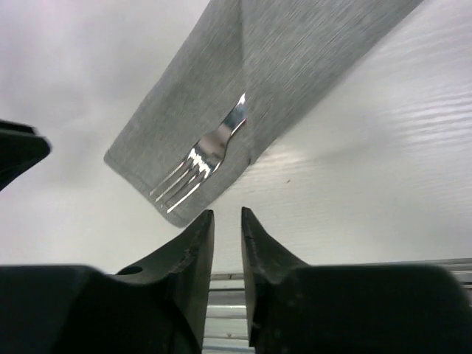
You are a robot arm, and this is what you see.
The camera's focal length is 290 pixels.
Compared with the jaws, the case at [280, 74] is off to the right.
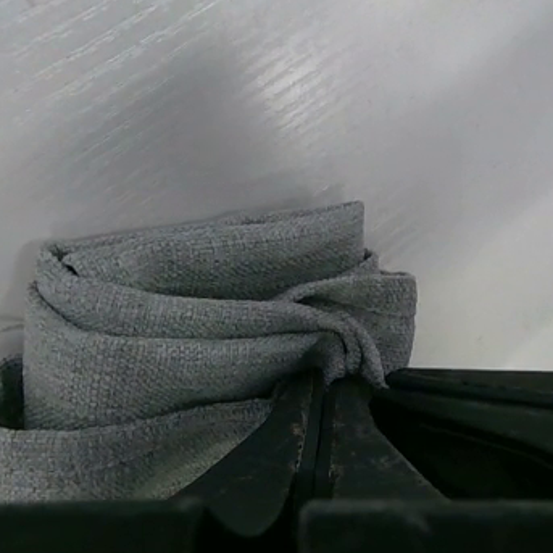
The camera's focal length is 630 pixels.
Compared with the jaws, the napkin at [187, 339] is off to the left.
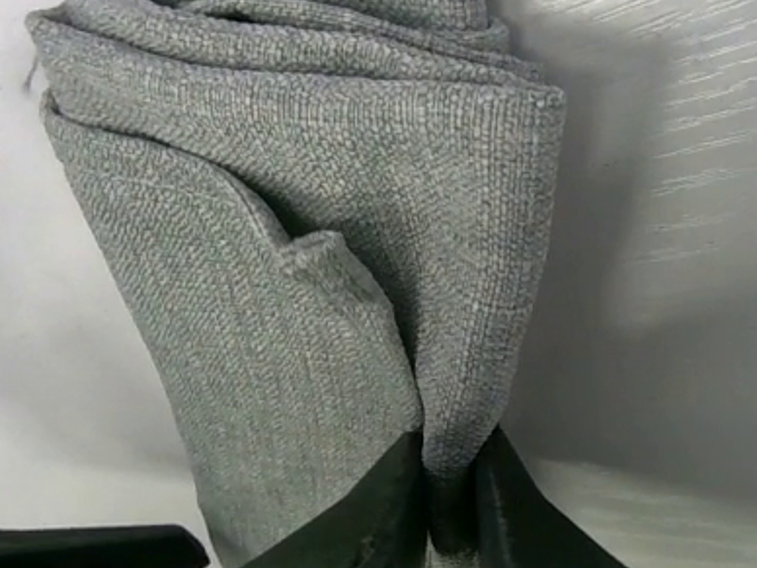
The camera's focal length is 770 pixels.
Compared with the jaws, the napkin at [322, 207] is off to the left.
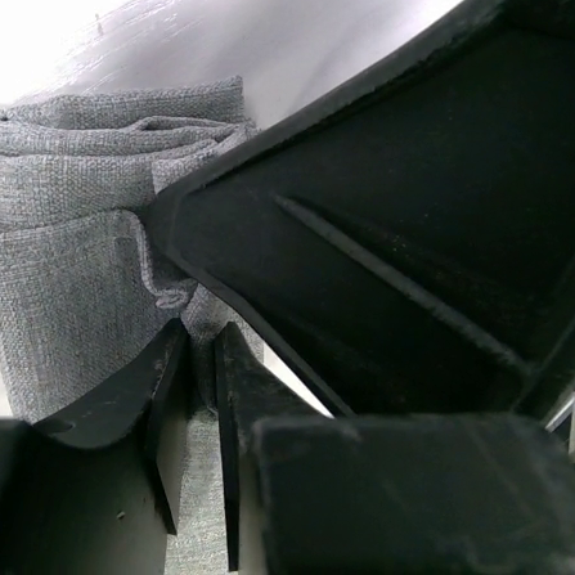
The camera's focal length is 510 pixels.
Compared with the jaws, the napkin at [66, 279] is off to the left.
